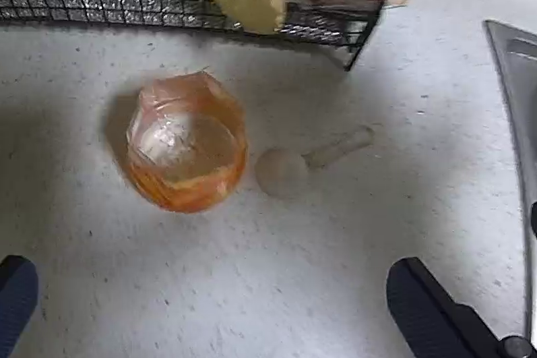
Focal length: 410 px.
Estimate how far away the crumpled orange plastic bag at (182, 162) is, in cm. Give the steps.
True size ≈ 7.9 cm
Edge pixels: (172, 212), (203, 71)
Size in the image = √((203 − 172)² + (212 − 71)²) = 144 px
Distance = focal length × true size ÷ size in the image = 410 × 7.9 ÷ 144 = 22.5 cm
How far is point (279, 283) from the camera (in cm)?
22.4
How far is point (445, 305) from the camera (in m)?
0.074
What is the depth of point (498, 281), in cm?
22.5
